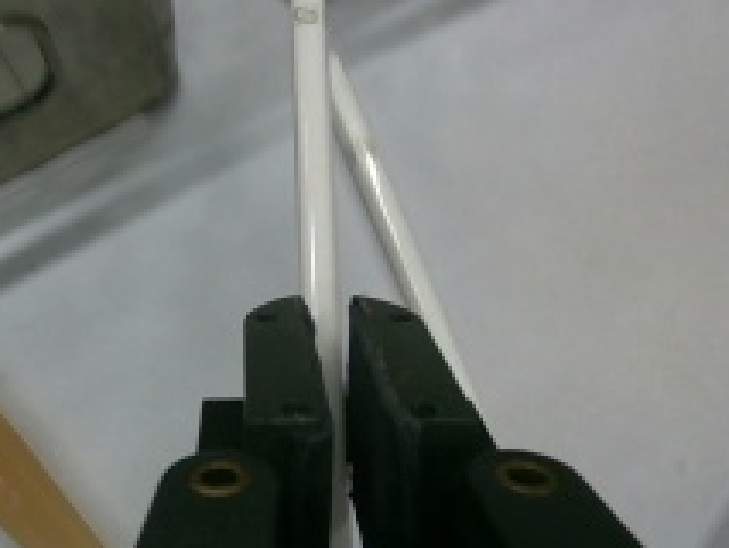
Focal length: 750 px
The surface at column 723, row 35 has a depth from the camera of 240 millimetres.
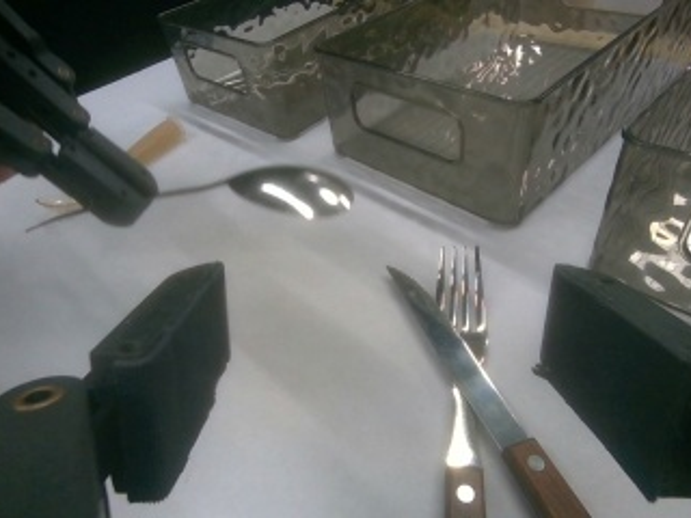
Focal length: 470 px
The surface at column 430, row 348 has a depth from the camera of 216 millimetres.
